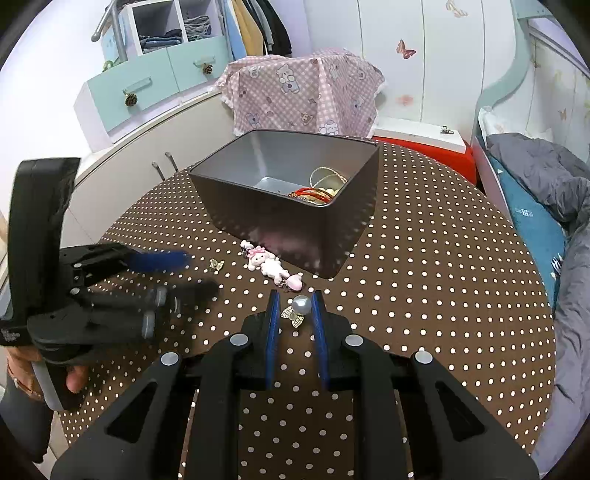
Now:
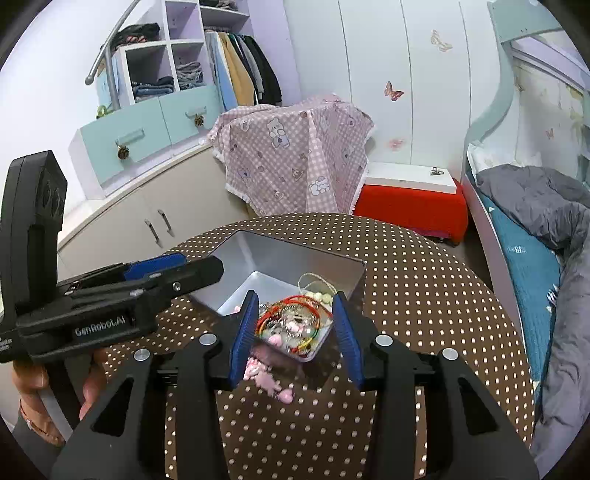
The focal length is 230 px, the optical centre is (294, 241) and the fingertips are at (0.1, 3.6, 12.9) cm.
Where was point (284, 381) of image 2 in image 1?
[293, 269]
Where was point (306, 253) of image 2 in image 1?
[320, 143]
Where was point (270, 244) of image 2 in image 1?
[284, 141]
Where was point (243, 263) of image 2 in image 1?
[255, 170]
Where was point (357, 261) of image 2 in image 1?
[368, 144]
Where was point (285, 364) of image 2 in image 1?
[296, 249]
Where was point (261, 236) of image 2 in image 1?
[275, 133]
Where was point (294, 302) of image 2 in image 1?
[306, 194]
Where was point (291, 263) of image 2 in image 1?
[303, 160]
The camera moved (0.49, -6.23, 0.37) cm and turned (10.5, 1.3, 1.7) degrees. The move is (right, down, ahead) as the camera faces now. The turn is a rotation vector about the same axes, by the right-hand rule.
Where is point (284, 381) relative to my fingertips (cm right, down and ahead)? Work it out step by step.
Same point in image 1: (293, 269)
Lens distortion: too large to triangulate
Depth by eye ≈ 16.5 cm
Right of the camera ≈ -0.8 cm
Down from the camera ≈ 11.6 cm
Offset = (right, down, depth) − fingertips = (-0.8, 11.6, 16.5) − (0.1, 3.6, 12.9) = (-0.9, 8.0, 3.6) cm
Would closing now pinch that exact spot? no
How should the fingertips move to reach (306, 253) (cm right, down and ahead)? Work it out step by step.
Same point in image 1: (320, 143)
Lens distortion: too large to triangulate
Depth by eye ≈ 20.3 cm
Right of the camera = (x − centre x) × depth ÷ focal length = (306 − 294) × 20.3 ÷ 230 = 1.1 cm
Down from the camera = (y − centre y) × depth ÷ focal length = (253 − 241) × 20.3 ÷ 230 = 1.1 cm
Offset = (right, down, depth) − fingertips = (1.1, 1.1, 20.3) − (0.1, 3.6, 12.9) = (1.0, -2.5, 7.4) cm
Would closing now pinch that exact spot? no
